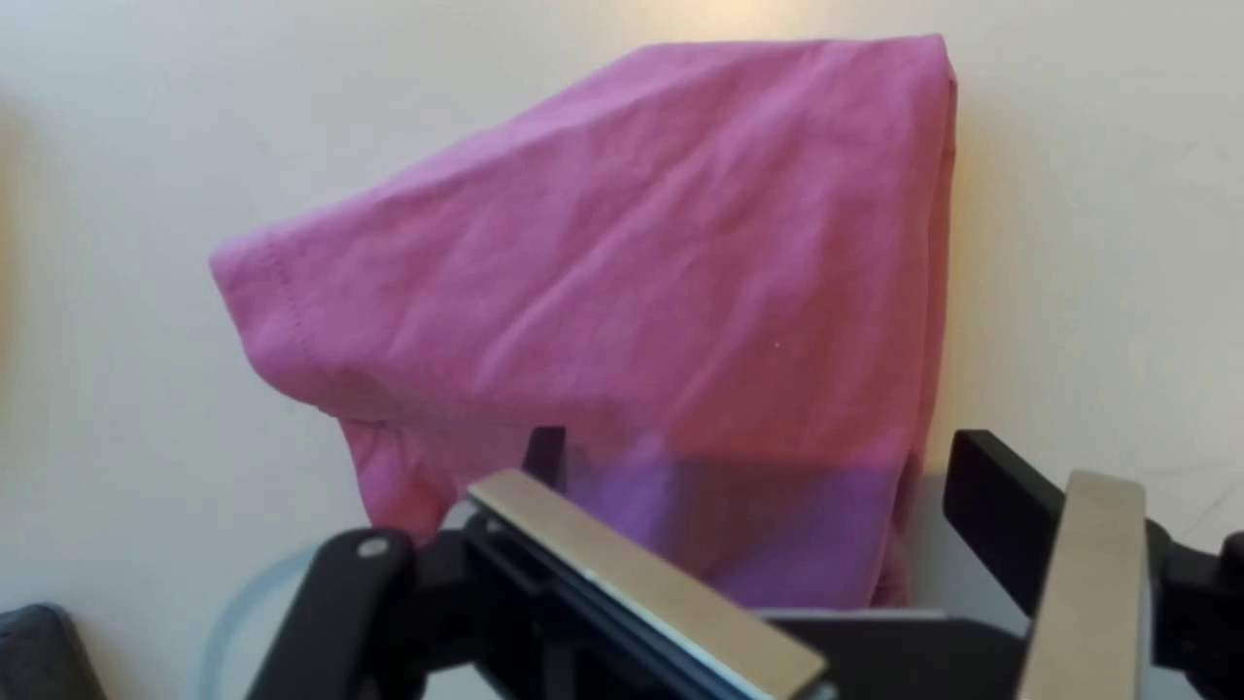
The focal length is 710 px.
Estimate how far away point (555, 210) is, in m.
0.179
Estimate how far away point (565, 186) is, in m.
0.180
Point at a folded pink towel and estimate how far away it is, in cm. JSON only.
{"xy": [662, 262], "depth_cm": 17.4}
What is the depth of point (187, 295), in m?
0.243
